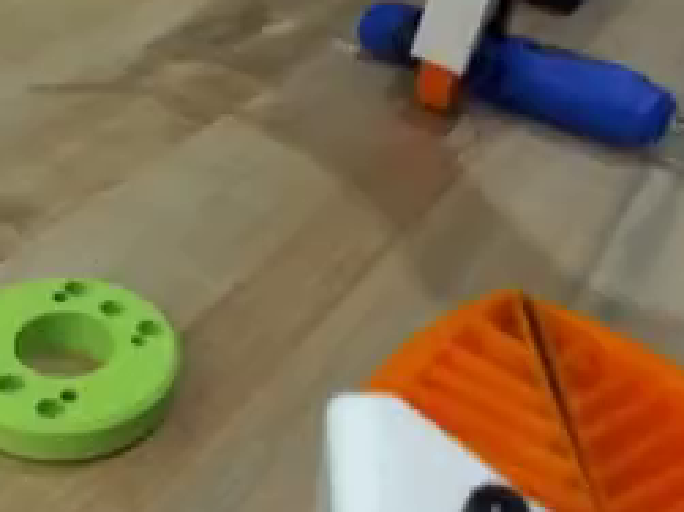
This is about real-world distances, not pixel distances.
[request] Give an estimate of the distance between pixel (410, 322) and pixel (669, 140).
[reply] 0.286 m
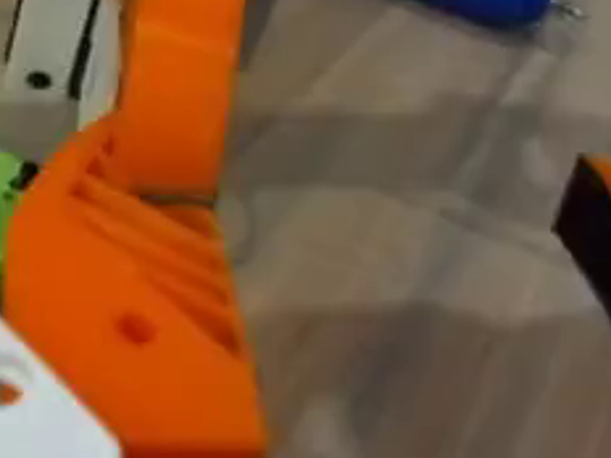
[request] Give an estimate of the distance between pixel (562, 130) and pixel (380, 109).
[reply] 0.103 m
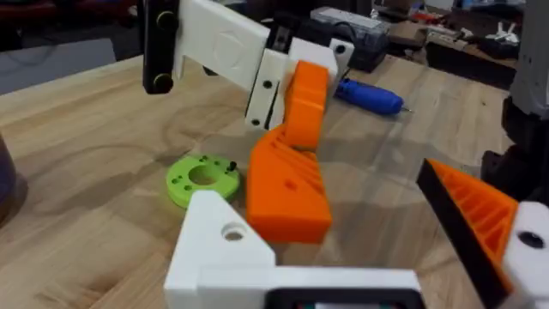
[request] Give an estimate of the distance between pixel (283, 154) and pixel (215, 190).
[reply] 0.211 m
